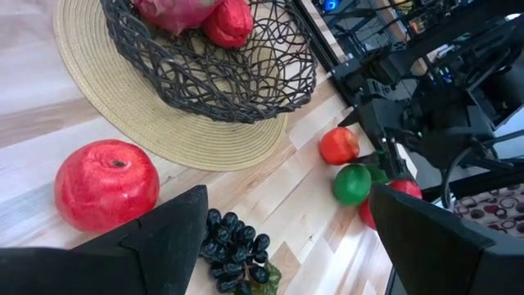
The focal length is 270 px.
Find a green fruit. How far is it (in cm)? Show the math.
Location: (352, 187)
Edge pixels: (349, 205), (355, 164)
Size in pixels = √((355 - 349)² + (205 - 164)²) = 41 px
Real size ≈ 7.7 cm
Depth = focal length × real size / size in pixels = 270 × 7.7 / 41 = 50.7 cm
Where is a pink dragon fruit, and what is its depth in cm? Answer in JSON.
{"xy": [177, 15], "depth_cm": 33.4}
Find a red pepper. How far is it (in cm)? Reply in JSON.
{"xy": [228, 24], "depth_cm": 39.9}
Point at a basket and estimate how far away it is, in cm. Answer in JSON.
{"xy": [246, 84], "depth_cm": 46.3}
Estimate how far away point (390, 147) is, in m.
0.423
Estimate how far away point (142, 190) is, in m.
0.224
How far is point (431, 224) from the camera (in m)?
0.071
